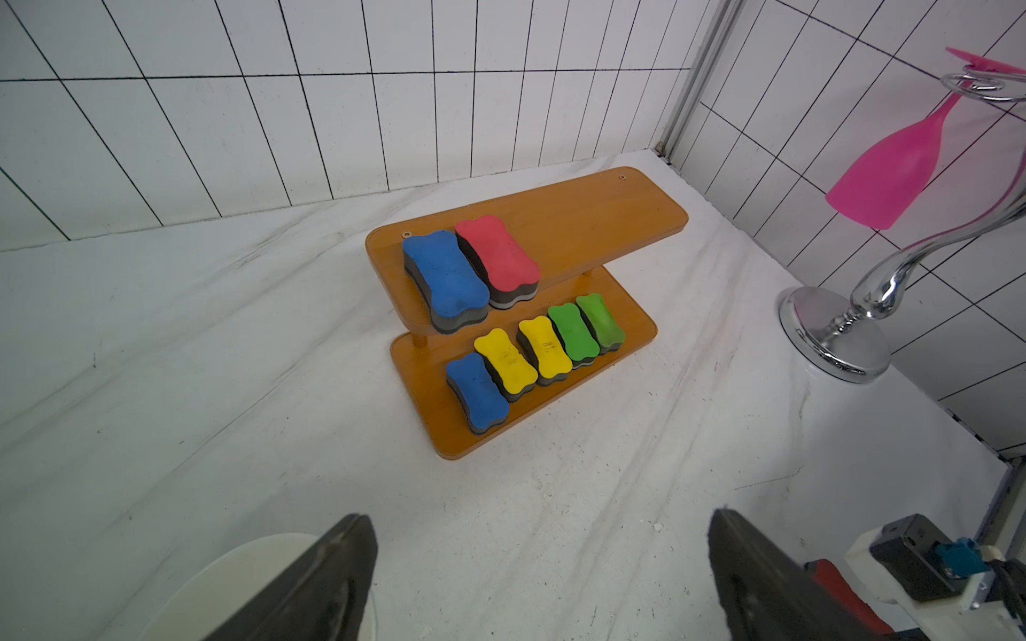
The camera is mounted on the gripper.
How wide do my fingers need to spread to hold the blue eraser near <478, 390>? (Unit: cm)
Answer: approx. 4 cm
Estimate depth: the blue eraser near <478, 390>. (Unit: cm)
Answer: approx. 33 cm
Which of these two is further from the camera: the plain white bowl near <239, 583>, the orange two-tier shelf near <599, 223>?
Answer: the orange two-tier shelf
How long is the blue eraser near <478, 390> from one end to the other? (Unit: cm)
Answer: approx. 7 cm
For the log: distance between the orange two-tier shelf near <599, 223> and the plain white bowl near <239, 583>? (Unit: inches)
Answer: approx. 14 in
